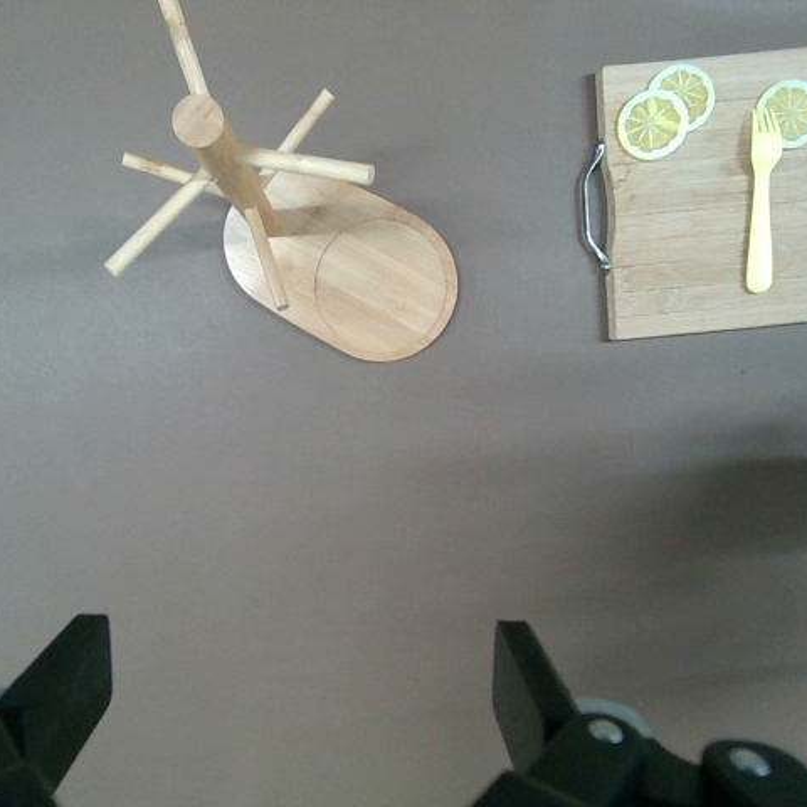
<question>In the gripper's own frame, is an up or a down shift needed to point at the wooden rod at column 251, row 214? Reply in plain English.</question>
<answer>It's up in the gripper's frame.</answer>
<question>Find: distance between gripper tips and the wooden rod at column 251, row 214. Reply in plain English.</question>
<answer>I'd put it at 35.5 cm.</answer>
